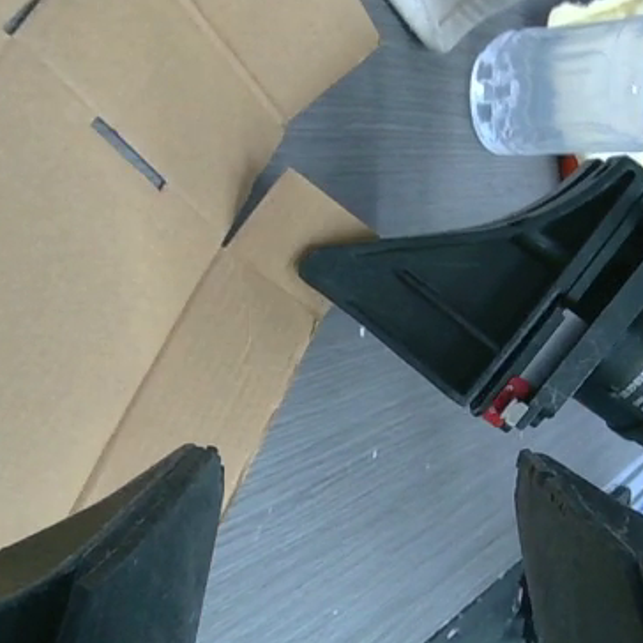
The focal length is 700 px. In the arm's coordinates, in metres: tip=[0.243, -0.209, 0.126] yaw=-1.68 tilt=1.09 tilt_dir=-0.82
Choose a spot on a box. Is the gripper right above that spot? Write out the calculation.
Box: pixel (48, 128)
Where the gripper would land: (85, 400)
Gap right in the image ≈ -0.009 m
Gap up in the image ≈ 0.082 m
Image right, in the arm's axes = (cos(yaw), sin(yaw)) = (cos(-1.68), sin(-1.68)) = (-0.109, -0.994)
Image up, in the arm's axes = (-sin(yaw), cos(yaw)) = (0.994, -0.109)
Move = gap right × image right + gap up × image up = -0.009 × (-0.109, -0.994) + 0.082 × (0.994, -0.109) = (0.082, 0.000) m
New position = tip + move = (0.243, -0.209) + (0.082, 0.000) = (0.325, -0.209) m
Length of the move = √(0.082² + 0.000²) = 0.082 m
Lined up (within 0.02 m)? 0.082 ≥ 0.02, so no
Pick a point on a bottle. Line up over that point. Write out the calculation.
Bottle: pixel (553, 89)
Where the gripper would land: (85, 400)
Gap right in the image ≈ 0.224 m
Gap up in the image ≈ 0.132 m
Image right, in the arm's axes = (cos(yaw), sin(yaw)) = (cos(-1.68), sin(-1.68)) = (-0.109, -0.994)
Image up, in the arm's axes = (-sin(yaw), cos(yaw)) = (0.994, -0.109)
Move = gap right × image right + gap up × image up = 0.224 × (-0.109, -0.994) + 0.132 × (0.994, -0.109) = (0.107, -0.237) m
New position = tip + move = (0.243, -0.209) + (0.107, -0.237) = (0.350, -0.446) m
Length of the move = √(0.107² + (-0.237)²) = 0.260 m
Lined up already (within 0.02 m)? 0.260 ≥ 0.02, so no
